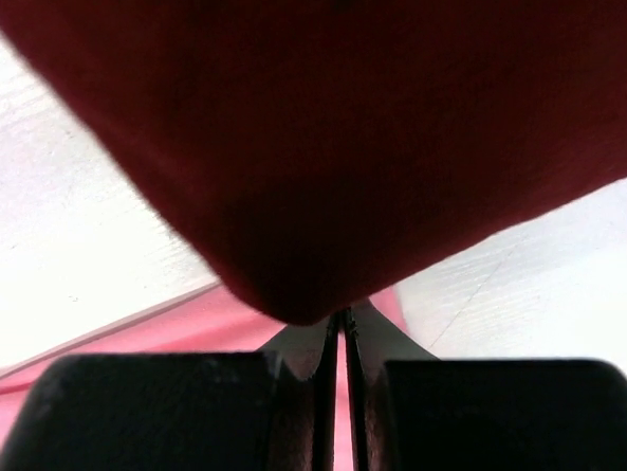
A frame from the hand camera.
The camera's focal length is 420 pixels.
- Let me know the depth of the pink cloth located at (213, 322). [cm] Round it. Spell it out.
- Sixteen centimetres.
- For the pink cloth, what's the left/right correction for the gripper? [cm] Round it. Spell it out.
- Left: five centimetres.
